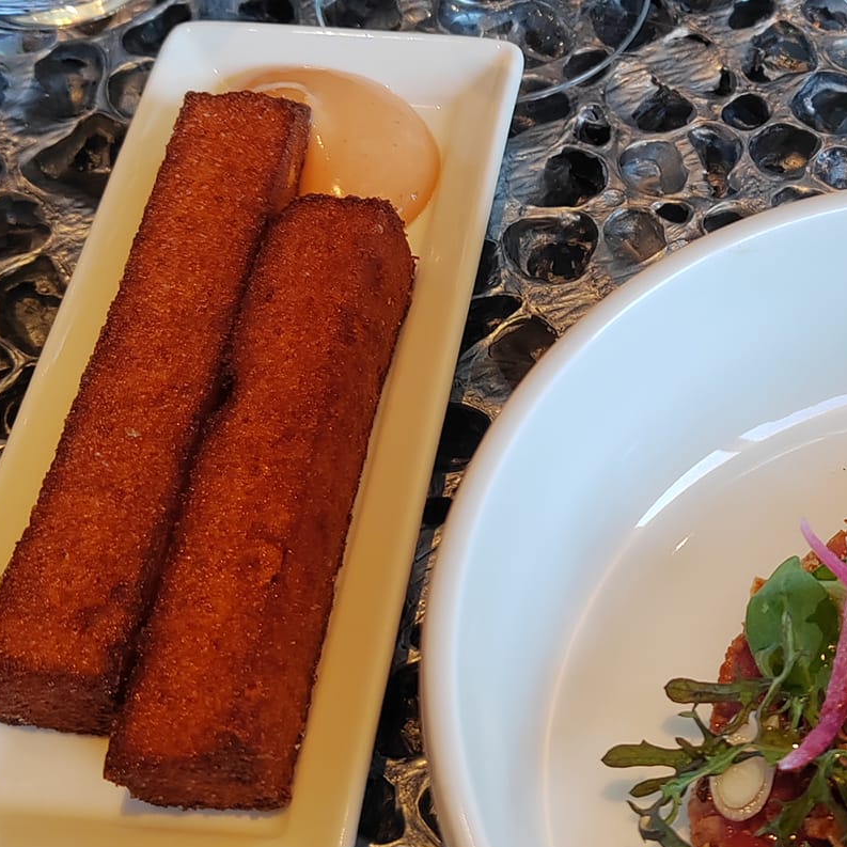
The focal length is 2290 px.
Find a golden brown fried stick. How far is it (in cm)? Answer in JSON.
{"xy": [137, 423], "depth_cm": 40.3}
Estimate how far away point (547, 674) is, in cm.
37.5
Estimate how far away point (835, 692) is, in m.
0.354
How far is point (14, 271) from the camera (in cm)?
45.9
